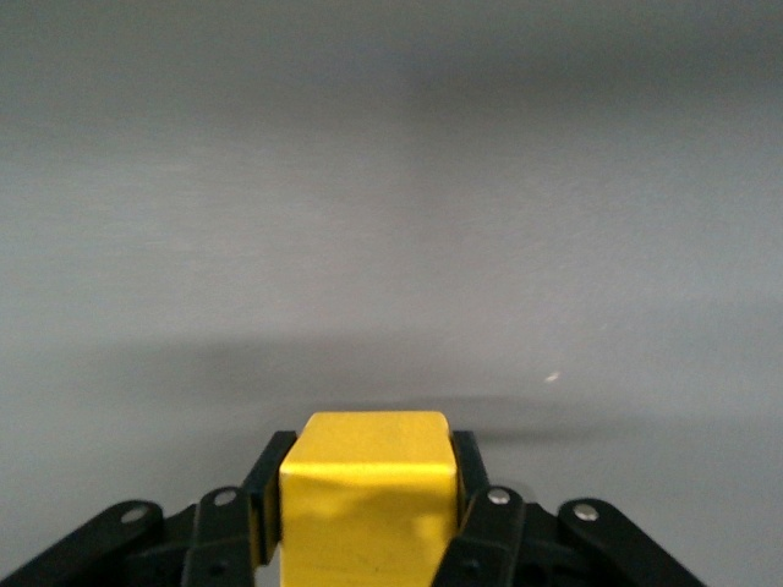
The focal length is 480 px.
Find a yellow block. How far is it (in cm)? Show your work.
Pixel: (368, 477)
Endpoints: (282, 499), (455, 499)
Size in the image = 455 - 282 = 173 px
True size ≈ 4.5 cm
Distance from the camera = focal length · true size / size in the image = 480 · 4.5 / 173 = 12.5 cm
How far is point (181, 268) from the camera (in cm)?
23.6
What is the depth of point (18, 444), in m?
0.248
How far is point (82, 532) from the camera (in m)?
0.103
